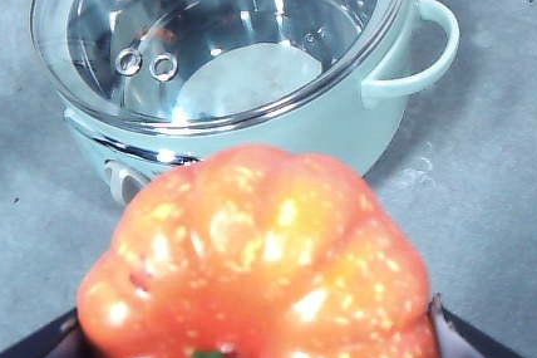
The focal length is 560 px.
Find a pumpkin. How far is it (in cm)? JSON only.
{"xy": [265, 299], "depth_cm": 9.9}
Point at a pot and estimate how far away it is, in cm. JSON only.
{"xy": [265, 124], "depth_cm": 30.6}
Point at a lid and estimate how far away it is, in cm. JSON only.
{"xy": [226, 23], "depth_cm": 48.9}
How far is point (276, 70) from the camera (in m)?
0.48
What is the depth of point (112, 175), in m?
0.35
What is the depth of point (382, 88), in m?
0.32
